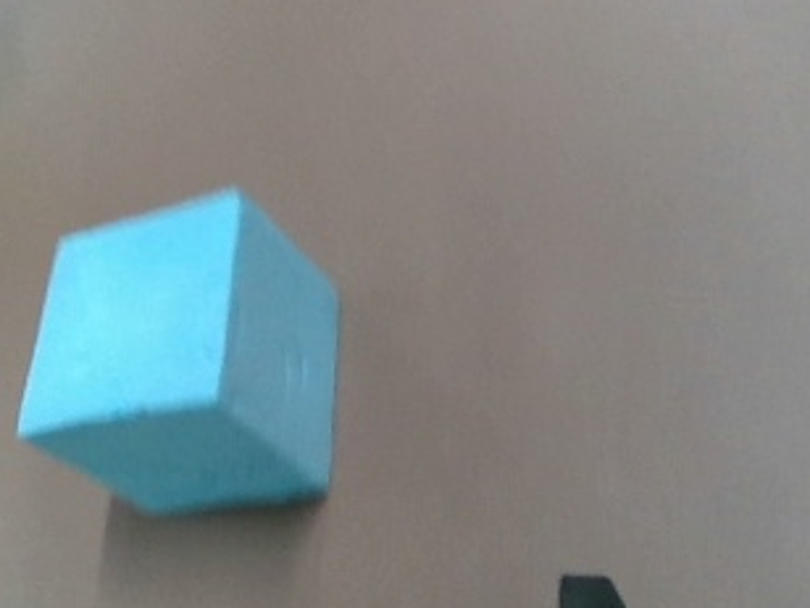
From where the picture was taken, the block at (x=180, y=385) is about 24.0 centimetres away.
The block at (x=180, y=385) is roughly 8.2 centimetres across.
